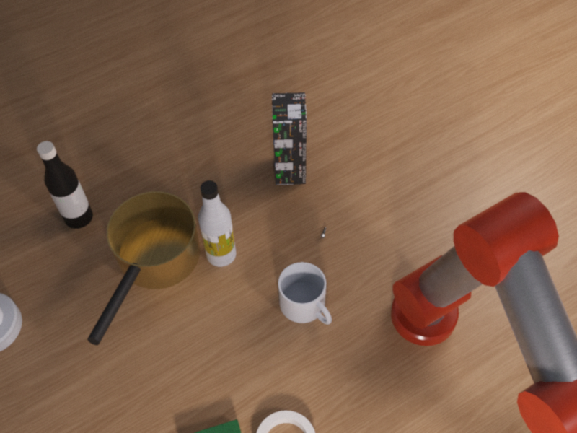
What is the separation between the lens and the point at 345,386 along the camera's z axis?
4.186ft

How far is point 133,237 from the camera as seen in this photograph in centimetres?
144.9

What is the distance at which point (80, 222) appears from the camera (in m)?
1.45

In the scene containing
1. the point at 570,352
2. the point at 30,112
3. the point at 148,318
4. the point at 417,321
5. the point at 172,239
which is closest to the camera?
the point at 570,352

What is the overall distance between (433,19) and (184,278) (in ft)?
3.06

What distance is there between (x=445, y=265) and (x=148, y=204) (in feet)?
2.06

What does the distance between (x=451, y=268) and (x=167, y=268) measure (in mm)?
538

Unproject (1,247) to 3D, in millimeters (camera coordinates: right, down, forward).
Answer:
(-585, 64, 1445)

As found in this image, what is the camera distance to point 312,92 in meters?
1.67

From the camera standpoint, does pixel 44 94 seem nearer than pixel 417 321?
No

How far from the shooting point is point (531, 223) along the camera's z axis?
0.93 metres

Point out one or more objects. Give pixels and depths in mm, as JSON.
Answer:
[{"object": "bottle", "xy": [65, 188], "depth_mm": 1354}, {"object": "box", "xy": [289, 137], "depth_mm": 1387}, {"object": "mug", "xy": [303, 290], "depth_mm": 1378}]

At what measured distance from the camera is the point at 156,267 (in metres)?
1.31

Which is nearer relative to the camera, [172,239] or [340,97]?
[172,239]

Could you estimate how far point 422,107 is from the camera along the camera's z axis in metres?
1.64

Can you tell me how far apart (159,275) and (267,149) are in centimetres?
40.2

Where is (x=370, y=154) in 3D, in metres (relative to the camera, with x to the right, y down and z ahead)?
(0.181, -0.138, 1.563)

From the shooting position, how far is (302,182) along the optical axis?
1514mm
